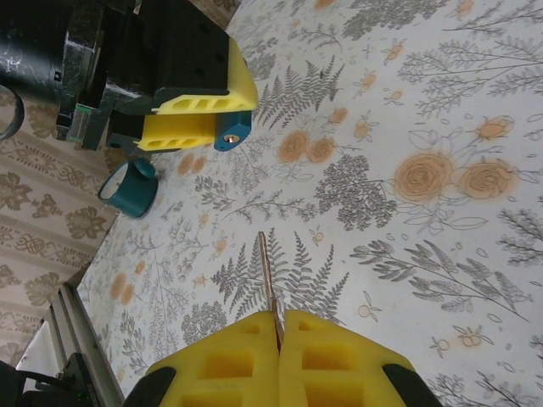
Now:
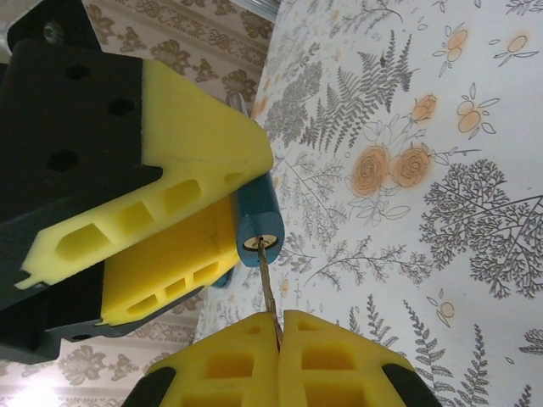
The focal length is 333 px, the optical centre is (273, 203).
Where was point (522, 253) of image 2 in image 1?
[365, 208]
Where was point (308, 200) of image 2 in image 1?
[239, 158]
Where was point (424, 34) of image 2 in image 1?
[352, 67]
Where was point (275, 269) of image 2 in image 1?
[197, 206]
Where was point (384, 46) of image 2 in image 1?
[325, 64]
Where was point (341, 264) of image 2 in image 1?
[256, 207]
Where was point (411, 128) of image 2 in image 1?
[327, 126]
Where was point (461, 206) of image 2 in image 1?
[342, 179]
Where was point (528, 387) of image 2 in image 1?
[347, 273]
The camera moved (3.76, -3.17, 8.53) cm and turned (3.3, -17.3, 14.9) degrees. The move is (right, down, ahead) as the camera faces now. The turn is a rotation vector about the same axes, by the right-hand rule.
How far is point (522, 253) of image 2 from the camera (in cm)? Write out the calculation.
In image 1: (365, 208)
Lens distortion: small
With the camera's turn undone = (365, 208) rotated by (-3.3, 17.3, -14.9) degrees = (486, 188)
Shift in y = 188 - 253 = -65 px
Pixels from centre = 188 - 203 = -15 px
Depth = (focal length * move down - pixels from centre * move ahead) / shift = (333 * (-3.17) - (-15) * 8.53) / (-65) = (-1055.61 - (-127.95)) / (-65) = -927.66 / (-65) = 14.3 cm
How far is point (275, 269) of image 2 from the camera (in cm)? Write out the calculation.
In image 1: (197, 206)
Lens distortion: small
With the camera's turn undone = (197, 206) rotated by (-3.3, 17.3, -14.9) degrees = (303, 231)
Shift in y = 231 - 269 = -38 px
Pixels from centre = 231 - 203 = 28 px
Depth = (focal length * move down - pixels from centre * move ahead) / shift = (333 * (-3.17) - 28 * 8.53) / (-38) = (-1055.61 - 238.84) / (-38) = -1294.45 / (-38) = 34.1 cm
